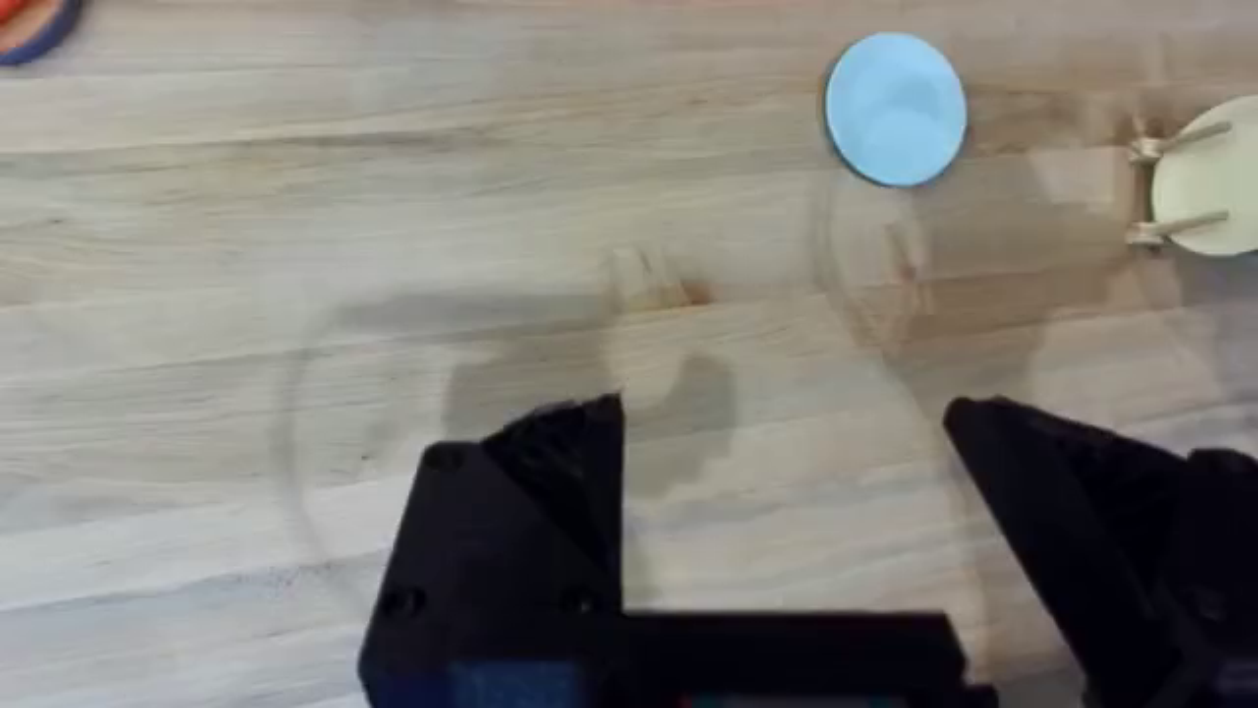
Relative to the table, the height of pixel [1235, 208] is three inches.
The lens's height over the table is twenty inches.
